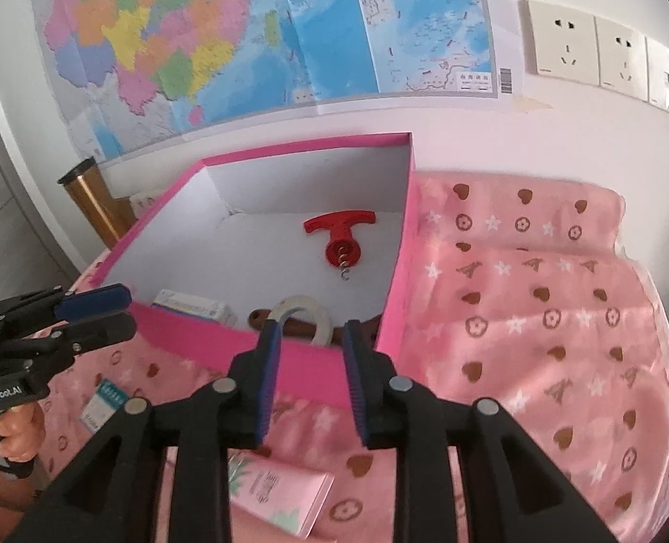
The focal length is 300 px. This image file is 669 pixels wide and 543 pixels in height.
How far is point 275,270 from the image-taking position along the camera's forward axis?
32.5cm

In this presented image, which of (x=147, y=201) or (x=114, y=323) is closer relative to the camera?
(x=114, y=323)

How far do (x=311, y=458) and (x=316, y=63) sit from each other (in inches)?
14.74

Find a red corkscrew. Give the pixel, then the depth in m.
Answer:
(340, 241), 0.292 m

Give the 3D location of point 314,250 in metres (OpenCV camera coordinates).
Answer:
(-0.022, -0.024, 0.333)

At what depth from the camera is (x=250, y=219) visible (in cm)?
40.9

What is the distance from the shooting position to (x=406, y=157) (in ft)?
0.933

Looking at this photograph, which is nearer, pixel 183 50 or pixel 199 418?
pixel 199 418

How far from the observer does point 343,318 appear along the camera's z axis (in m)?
0.263

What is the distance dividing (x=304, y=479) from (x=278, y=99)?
387 millimetres

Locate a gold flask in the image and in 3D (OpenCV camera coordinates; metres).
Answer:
[98,204], at (-0.424, -0.116, 0.394)

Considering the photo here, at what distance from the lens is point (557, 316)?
8.18 inches

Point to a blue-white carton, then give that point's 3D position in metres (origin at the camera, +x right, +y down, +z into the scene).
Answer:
[103, 402], at (-0.237, 0.144, 0.214)

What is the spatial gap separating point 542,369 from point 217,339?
9.54 inches

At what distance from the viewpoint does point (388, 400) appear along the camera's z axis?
0.077 metres

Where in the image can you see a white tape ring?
(306, 316)

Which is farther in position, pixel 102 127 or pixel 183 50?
pixel 102 127

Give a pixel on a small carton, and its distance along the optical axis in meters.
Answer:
(191, 308), 0.277 meters

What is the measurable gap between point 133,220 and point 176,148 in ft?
0.750

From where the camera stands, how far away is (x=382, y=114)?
0.293 meters

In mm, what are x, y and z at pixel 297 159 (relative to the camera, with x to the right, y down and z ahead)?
(-42, -132, 327)

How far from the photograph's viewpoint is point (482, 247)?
294 millimetres

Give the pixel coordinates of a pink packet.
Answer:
(279, 498)
